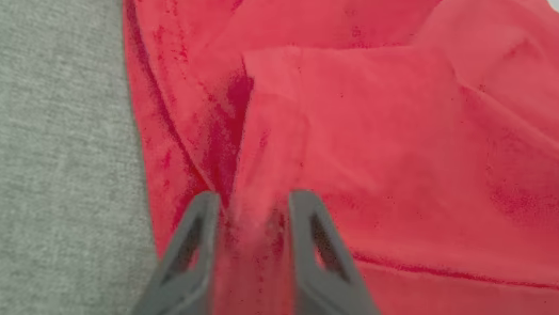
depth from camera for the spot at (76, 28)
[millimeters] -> 163 millimeters
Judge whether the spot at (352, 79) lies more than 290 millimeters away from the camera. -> nope
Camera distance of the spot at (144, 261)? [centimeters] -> 12.6 centimeters
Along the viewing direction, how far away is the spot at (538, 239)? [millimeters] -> 188 millimeters
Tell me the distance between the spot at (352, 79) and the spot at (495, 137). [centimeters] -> 7.6 centimeters
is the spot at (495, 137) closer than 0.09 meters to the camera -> nope
